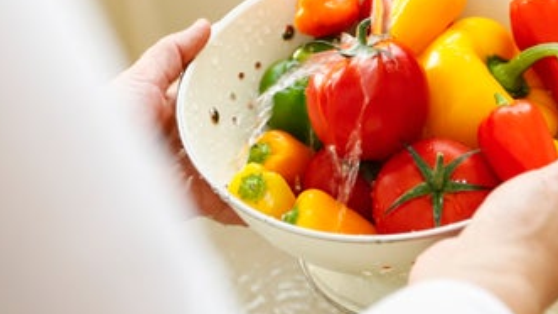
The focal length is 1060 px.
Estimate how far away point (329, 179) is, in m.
0.708
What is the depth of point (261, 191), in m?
0.686
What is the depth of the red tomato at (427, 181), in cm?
65.9
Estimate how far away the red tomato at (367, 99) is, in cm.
68.8
